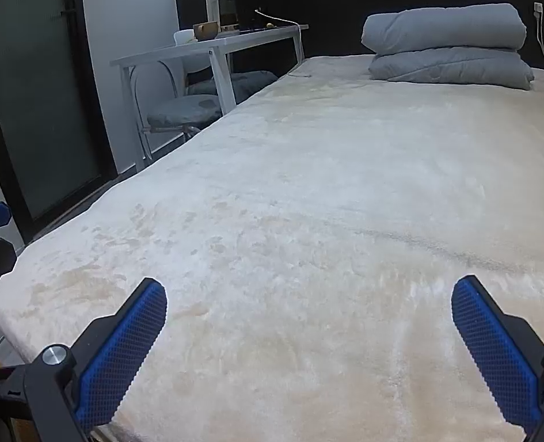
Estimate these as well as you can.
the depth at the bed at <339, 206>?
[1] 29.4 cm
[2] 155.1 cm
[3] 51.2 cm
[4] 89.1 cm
[3] 51.2 cm
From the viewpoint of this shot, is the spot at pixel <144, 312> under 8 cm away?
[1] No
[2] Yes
[1] No
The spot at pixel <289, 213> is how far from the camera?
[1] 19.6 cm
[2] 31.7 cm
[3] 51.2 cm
[3] 51.2 cm
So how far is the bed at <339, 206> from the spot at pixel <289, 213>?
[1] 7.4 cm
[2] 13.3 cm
[1] 7.4 cm
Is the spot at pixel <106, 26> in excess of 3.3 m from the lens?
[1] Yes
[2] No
[2] No
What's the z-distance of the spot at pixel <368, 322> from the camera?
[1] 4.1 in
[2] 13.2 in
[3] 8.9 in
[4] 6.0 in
[2] 13.2 in
